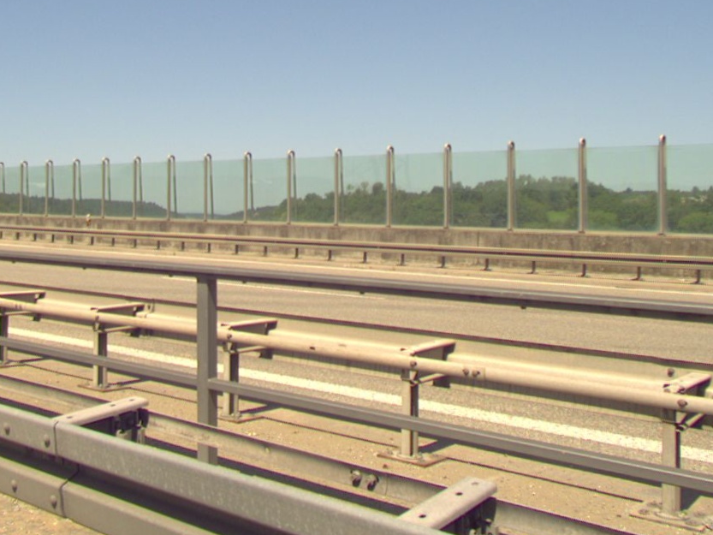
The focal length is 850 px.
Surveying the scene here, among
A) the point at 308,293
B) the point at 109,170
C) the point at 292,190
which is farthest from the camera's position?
the point at 109,170

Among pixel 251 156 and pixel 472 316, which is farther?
pixel 251 156

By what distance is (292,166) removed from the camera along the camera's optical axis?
2930 cm

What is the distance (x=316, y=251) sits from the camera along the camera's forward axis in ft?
89.6

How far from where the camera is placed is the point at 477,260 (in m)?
24.4

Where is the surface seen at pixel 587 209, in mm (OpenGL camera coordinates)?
(6102, 1578, -24063)

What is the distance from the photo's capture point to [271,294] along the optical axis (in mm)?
16962

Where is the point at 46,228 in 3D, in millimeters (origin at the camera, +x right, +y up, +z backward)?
(-13964, 1638, -37076)

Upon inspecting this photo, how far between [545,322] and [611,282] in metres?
9.83

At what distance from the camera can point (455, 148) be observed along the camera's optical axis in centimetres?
2609

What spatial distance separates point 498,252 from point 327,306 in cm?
1000

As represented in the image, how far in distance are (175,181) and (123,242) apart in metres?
3.10

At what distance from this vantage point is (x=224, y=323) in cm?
1191

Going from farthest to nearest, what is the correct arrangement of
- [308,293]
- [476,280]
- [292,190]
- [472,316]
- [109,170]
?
[109,170]
[292,190]
[476,280]
[308,293]
[472,316]

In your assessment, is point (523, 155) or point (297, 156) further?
point (297, 156)

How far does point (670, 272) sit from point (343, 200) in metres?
10.0

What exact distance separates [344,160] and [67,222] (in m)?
14.8

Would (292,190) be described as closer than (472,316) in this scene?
No

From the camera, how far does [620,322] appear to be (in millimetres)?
14028

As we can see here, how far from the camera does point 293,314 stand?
45.8ft

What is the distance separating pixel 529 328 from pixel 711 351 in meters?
2.60

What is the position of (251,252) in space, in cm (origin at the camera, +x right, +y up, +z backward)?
(-379, 54, -3051)

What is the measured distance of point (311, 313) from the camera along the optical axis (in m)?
13.6
